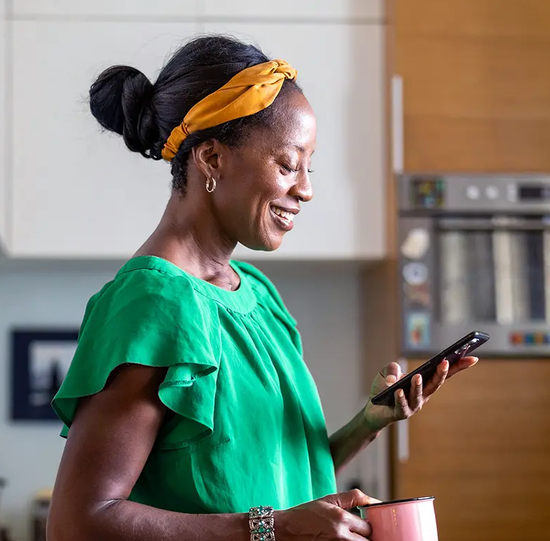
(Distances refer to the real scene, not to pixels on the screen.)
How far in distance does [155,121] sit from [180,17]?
1.19 metres

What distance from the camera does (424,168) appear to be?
216 centimetres

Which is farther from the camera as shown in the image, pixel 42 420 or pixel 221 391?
pixel 42 420

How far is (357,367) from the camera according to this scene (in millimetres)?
2527

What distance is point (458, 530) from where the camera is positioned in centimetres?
206

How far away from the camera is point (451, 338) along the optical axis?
2.12 meters

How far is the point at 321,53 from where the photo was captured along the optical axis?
2.22m

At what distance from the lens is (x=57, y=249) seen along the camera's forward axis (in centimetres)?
213

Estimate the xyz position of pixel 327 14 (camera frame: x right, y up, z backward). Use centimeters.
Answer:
(11, 55, -223)

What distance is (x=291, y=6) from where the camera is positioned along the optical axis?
2.22 meters

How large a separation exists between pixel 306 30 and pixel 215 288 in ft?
4.30

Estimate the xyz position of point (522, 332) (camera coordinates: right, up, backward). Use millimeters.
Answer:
(519, -130, -2135)

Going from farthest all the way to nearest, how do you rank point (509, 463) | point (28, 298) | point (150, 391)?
point (28, 298) > point (509, 463) > point (150, 391)

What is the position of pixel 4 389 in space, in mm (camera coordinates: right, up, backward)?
(-663, -291, -2454)

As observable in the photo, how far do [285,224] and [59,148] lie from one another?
1.22 meters

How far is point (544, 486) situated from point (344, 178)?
77 centimetres

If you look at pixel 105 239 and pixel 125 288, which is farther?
pixel 105 239

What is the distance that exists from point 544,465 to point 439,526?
0.85 ft

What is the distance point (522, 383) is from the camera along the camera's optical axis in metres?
2.12

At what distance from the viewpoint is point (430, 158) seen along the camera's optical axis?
2.16 m

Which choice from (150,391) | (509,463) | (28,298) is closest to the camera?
(150,391)

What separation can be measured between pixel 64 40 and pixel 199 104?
1258 mm

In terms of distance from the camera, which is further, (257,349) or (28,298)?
(28,298)
